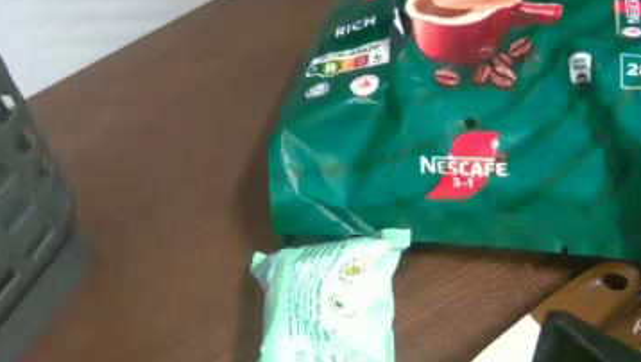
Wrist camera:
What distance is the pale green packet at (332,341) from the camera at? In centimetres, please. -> approximately 23.9cm
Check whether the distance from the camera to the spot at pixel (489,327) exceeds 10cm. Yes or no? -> yes
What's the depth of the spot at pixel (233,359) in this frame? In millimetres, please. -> approximately 286mm
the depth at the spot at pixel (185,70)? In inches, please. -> approximately 20.1in
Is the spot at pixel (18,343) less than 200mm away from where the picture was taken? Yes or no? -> no
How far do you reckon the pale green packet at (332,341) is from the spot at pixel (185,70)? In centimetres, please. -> approximately 34.0cm
